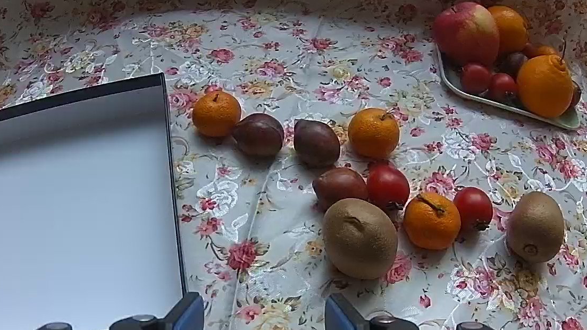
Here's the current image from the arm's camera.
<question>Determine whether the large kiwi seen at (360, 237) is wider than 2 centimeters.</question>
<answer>yep</answer>
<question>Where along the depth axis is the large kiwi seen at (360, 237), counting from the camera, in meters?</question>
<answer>0.234 meters</answer>
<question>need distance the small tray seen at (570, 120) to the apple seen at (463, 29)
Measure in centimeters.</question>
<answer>17.3 centimeters</answer>
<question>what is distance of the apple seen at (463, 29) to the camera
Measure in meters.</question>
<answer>0.350 meters</answer>
